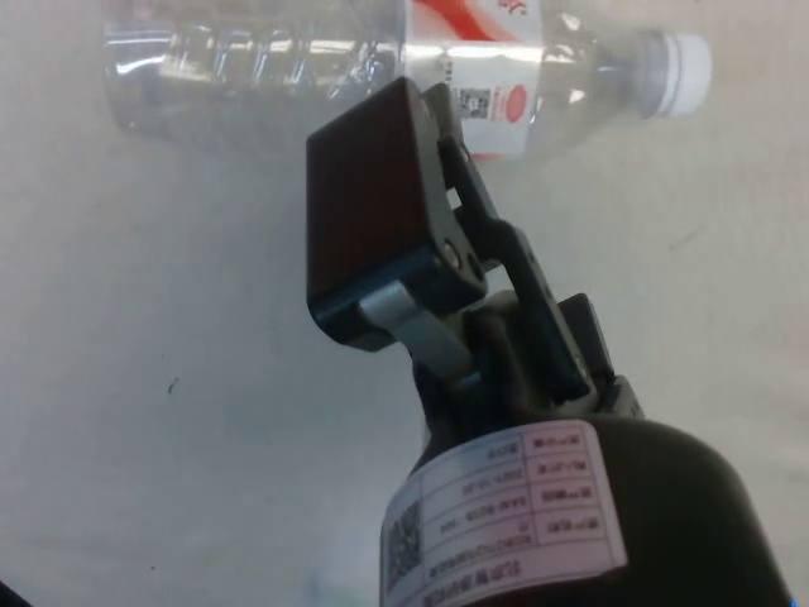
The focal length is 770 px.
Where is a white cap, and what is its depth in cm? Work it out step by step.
Location: (689, 75)
Endpoints: (667, 74), (711, 81)
Size in pixels = √((711 − 667)² + (81 − 74)²) = 45 px
Physical size ≈ 1.8 cm
Distance from the camera = focal length × physical size ÷ size in pixels = 770 × 1.8 ÷ 45 = 30.8 cm
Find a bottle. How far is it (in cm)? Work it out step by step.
Location: (243, 76)
Endpoints: (105, 81), (709, 81)
Size in pixels = 709 − 105 = 604 px
Physical size ≈ 22.2 cm
Distance from the camera = focal length × physical size ÷ size in pixels = 770 × 22.2 ÷ 604 = 28.3 cm
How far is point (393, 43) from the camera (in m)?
0.268
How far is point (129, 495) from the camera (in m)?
0.531
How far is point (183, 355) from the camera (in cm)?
44.3
